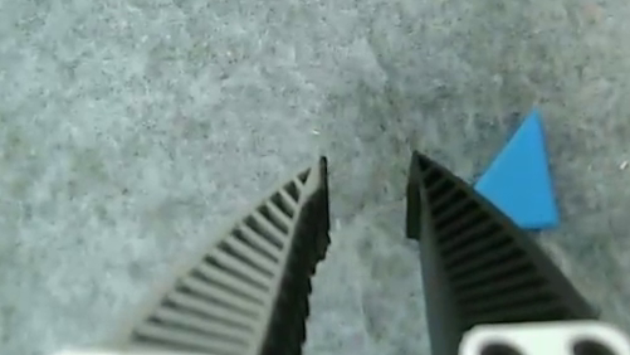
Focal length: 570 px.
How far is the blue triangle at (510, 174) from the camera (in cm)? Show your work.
Actual size ≈ 2.1 cm
Endpoints: (477, 181), (547, 168)
Apparent size = √((547 − 477)² + (181 − 168)²) = 71 px
Depth = focal length × actual size / apparent size = 570 × 2.1 / 71 = 16.9 cm
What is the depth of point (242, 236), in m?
0.104
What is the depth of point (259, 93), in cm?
18.8
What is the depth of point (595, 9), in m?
0.190
